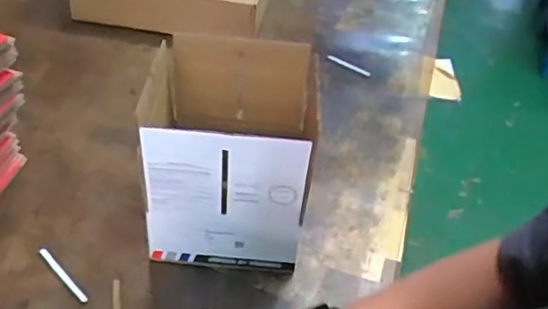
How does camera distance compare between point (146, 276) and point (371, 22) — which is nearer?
point (146, 276)

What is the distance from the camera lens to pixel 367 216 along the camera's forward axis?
0.762 m

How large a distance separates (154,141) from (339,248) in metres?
0.290

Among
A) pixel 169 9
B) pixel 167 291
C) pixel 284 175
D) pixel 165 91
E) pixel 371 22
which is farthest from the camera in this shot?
pixel 371 22

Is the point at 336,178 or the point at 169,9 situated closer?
the point at 336,178

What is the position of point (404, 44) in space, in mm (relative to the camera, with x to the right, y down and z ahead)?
(242, -204, 1060)

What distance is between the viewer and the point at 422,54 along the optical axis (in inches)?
41.93

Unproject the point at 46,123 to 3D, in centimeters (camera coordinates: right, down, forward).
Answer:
(-34.5, -4.7, 86.6)

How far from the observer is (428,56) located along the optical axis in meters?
1.050

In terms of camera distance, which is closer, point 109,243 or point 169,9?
point 109,243

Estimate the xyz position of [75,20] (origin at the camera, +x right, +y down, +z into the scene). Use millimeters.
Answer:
(-379, -254, 1085)

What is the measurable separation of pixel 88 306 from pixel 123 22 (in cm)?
61.3

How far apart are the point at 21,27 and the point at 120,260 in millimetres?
559

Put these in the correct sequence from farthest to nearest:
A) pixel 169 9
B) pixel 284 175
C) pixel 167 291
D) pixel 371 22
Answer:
pixel 371 22 > pixel 169 9 > pixel 167 291 > pixel 284 175

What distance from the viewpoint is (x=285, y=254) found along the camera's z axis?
657 millimetres

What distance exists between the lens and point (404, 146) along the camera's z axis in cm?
85.7

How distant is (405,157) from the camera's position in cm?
84.4

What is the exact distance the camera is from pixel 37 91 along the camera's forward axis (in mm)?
918

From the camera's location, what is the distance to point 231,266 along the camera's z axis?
0.677m

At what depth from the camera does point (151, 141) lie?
554 millimetres

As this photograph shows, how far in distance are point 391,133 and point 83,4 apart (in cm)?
61.2

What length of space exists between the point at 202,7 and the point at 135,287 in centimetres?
55.0

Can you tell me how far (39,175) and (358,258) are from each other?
0.438 metres
